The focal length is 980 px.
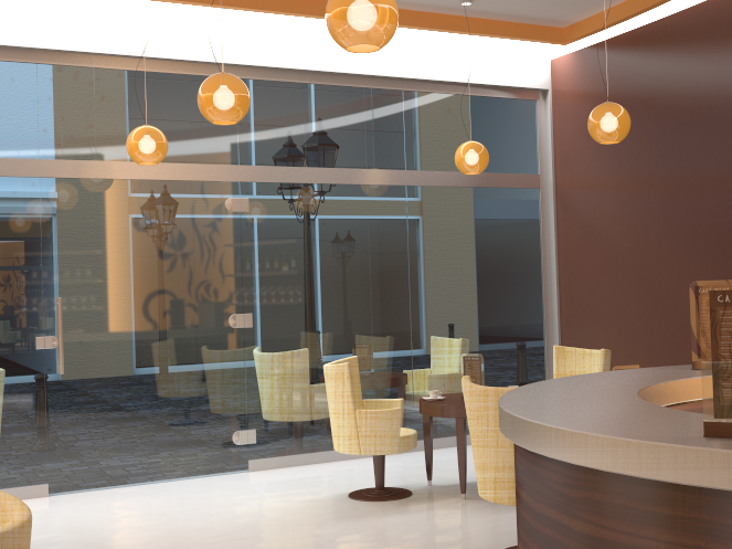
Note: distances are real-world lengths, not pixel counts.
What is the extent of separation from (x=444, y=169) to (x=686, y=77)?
239cm

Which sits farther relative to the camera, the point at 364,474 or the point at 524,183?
the point at 524,183

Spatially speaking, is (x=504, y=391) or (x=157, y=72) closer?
(x=504, y=391)

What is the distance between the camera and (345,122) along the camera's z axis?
8952 mm

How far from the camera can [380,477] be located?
7263 millimetres

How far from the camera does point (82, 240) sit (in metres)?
7.90

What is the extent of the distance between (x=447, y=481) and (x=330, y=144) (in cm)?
319

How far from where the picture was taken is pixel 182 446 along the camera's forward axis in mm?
8206

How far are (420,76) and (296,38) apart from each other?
1267mm

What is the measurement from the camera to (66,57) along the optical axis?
7.88 meters

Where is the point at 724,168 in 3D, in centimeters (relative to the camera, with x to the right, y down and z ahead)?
(288, -85, 777)

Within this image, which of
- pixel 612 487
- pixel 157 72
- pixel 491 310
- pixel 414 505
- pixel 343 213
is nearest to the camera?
pixel 612 487

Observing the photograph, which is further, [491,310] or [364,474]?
[491,310]

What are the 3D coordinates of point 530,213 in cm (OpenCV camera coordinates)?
(166, -61, 983)

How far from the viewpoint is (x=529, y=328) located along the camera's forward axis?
979cm

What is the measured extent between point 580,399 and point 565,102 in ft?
21.7

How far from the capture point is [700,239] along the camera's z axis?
8052mm

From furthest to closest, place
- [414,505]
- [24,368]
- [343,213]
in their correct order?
1. [343,213]
2. [24,368]
3. [414,505]

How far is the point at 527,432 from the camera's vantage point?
10.1ft

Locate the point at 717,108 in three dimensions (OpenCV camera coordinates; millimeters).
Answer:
(2840, -1339, 7832)

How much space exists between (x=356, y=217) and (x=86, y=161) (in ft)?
7.95

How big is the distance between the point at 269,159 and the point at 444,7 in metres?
2.05

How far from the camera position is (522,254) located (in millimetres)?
9778
